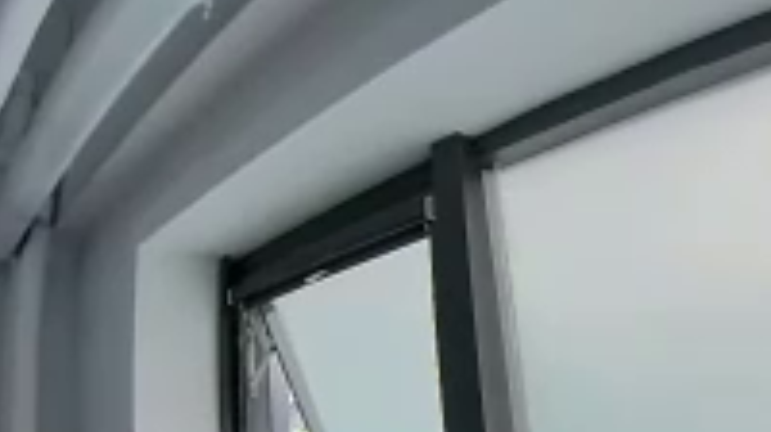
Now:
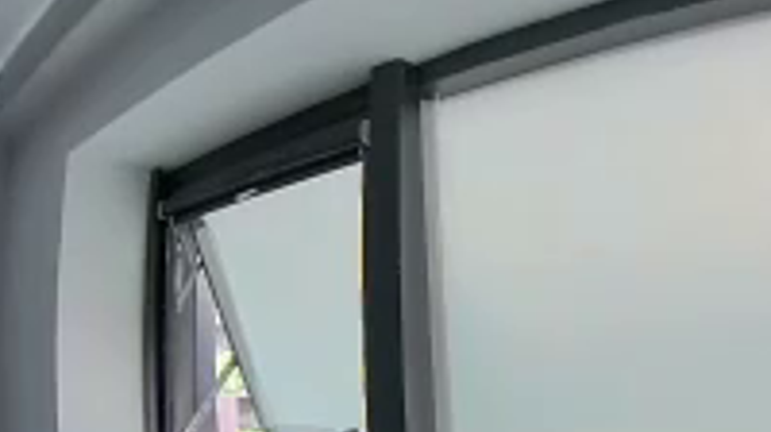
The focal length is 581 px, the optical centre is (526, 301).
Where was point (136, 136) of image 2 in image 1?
[204, 226]
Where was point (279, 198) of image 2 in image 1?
[348, 278]
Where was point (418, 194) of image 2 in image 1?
[486, 264]
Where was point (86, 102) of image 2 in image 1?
[152, 195]
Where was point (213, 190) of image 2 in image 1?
[282, 275]
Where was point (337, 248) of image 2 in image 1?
[408, 323]
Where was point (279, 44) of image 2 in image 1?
[338, 128]
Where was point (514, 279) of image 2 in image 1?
[589, 341]
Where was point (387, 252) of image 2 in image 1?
[460, 323]
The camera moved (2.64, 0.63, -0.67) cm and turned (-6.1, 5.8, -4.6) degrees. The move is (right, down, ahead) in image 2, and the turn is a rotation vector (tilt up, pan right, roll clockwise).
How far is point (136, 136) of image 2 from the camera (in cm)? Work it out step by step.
In image 1: (204, 226)
Lens distortion: too large to triangulate
Depth: about 125.4 cm
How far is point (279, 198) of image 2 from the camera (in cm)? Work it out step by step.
In image 1: (348, 278)
Lens distortion: too large to triangulate
Depth: about 136.4 cm
